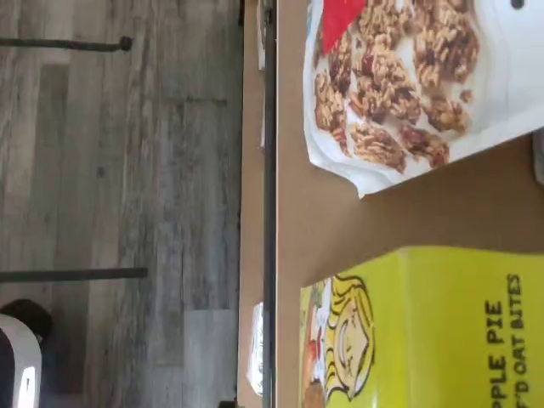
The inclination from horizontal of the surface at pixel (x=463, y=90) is 78°.
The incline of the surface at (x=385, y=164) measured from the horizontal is 86°.
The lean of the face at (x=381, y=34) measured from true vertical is 12°.
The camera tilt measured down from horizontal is 76°.
